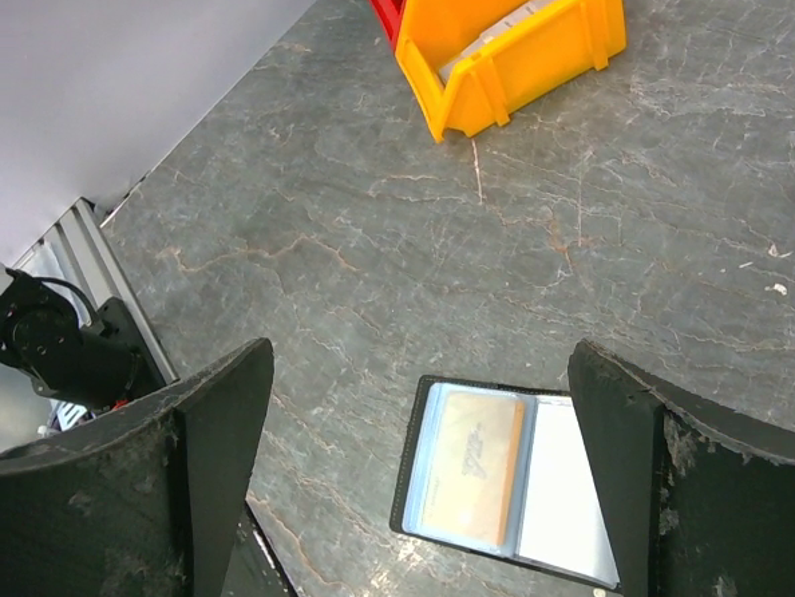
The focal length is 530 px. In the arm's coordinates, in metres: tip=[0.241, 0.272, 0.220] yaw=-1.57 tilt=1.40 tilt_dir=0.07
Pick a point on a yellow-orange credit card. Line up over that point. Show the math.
Yellow-orange credit card: at (471, 475)
Going straight down, the gripper lands at: (547, 465)
Gap right in the image ≈ -0.048 m
Gap up in the image ≈ -0.002 m
Image right, in the arm's axes = (cos(yaw), sin(yaw)) = (cos(-1.57), sin(-1.57)) = (0.001, -1.000)
Image up, in the arm's axes = (-sin(yaw), cos(yaw)) = (1.000, 0.001)
Move = gap right × image right + gap up × image up = -0.048 × (0.001, -1.000) + (-0.002) × (1.000, 0.001) = (-0.002, 0.048) m
Target = tip + move = (0.241, 0.272) + (-0.002, 0.048) = (0.239, 0.320) m
Distance to move = √((-0.002)² + 0.048²) = 0.048 m
Lined up already (within 0.02 m)? 0.048 ≥ 0.02, so no
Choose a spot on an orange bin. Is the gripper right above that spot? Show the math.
Orange bin: at (576, 34)
Going straight down, the gripper lands at: (547, 465)
Gap right in the image ≈ 0.067 m
Gap up in the image ≈ 0.296 m
Image right, in the arm's axes = (cos(yaw), sin(yaw)) = (cos(-1.57), sin(-1.57)) = (0.001, -1.000)
Image up, in the arm's axes = (-sin(yaw), cos(yaw)) = (1.000, 0.001)
Move = gap right × image right + gap up × image up = 0.067 × (0.001, -1.000) + 0.296 × (1.000, 0.001) = (0.296, -0.067) m
Target = tip + move = (0.241, 0.272) + (0.296, -0.067) = (0.537, 0.205) m
Distance to move = √(0.296² + (-0.067)²) = 0.303 m
Lined up (within 0.02 m)? 0.303 ≥ 0.02, so no
